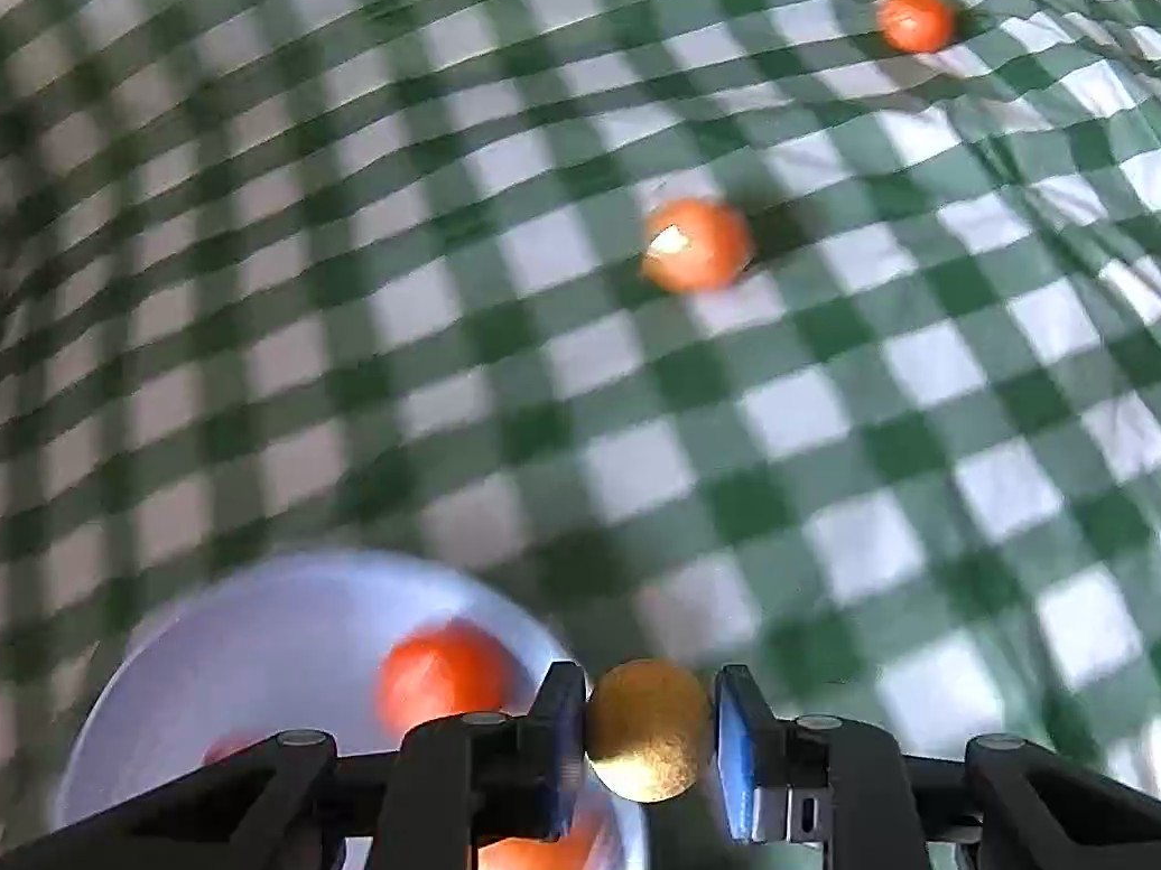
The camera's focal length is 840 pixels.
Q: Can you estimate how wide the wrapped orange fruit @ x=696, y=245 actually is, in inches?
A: Probably around 1.6 in.
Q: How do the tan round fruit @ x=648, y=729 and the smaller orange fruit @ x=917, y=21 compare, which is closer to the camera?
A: The tan round fruit, I think.
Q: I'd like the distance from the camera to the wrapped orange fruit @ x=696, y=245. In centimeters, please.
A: Its depth is about 30.7 cm.
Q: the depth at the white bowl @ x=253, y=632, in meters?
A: The camera is 0.251 m from the white bowl @ x=253, y=632.
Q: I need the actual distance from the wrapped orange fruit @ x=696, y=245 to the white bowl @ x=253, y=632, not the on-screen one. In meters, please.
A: My estimate is 0.211 m.
